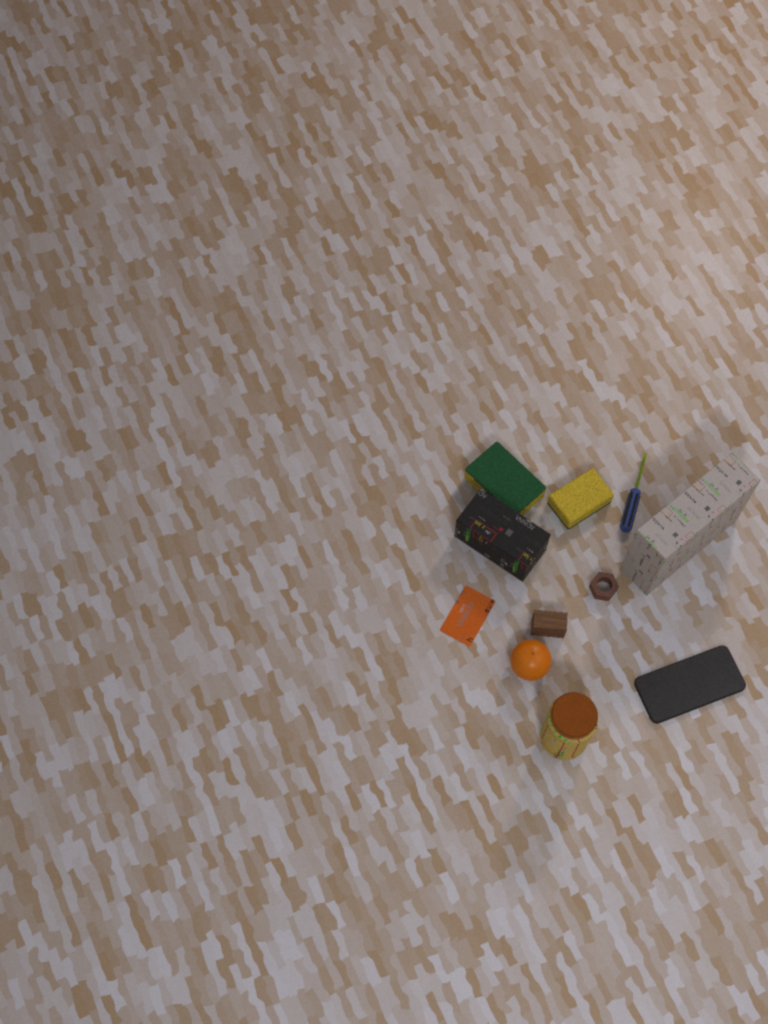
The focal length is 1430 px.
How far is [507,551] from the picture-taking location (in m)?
2.18

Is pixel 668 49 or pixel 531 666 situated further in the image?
pixel 668 49

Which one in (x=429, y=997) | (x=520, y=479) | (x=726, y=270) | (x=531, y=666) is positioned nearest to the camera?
(x=429, y=997)

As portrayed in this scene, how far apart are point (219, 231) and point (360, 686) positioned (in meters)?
0.85

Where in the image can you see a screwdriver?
(632, 504)

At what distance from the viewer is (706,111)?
102.17 inches

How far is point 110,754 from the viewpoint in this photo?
2121 millimetres

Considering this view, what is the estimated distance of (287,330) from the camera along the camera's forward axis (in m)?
2.41

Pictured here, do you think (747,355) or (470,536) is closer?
(470,536)

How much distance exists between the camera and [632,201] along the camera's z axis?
251.7cm

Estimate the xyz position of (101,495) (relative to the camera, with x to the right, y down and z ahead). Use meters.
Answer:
(-0.452, -0.026, 2.287)

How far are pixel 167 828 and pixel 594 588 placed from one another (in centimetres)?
73.7

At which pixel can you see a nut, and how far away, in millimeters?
[606, 579], 2224 millimeters

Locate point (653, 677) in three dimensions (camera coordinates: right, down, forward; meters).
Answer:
(0.408, 0.251, 2.166)

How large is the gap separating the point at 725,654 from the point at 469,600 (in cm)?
39.8

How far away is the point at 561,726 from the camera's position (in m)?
2.01

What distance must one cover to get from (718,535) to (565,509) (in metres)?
0.25

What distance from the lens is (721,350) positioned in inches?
94.46

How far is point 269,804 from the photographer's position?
209.4 centimetres
